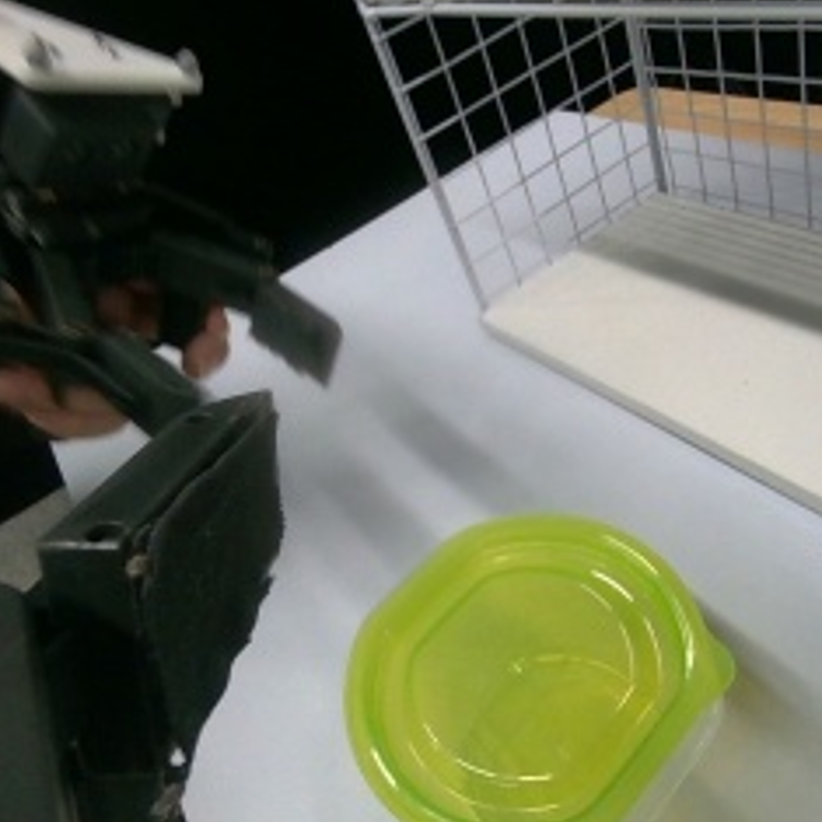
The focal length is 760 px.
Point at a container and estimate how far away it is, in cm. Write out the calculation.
Position in the image: (529, 669)
Endpoints: (351, 669), (732, 669)
Size in pixels = 732 − 351 = 381 px
Actual size ≈ 11.0 cm
Distance from the camera = focal length × actual size / size in pixels = 760 × 11.0 / 381 = 21.9 cm
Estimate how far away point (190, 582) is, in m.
0.073
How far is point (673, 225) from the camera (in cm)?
45.7
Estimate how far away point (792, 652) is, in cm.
25.6
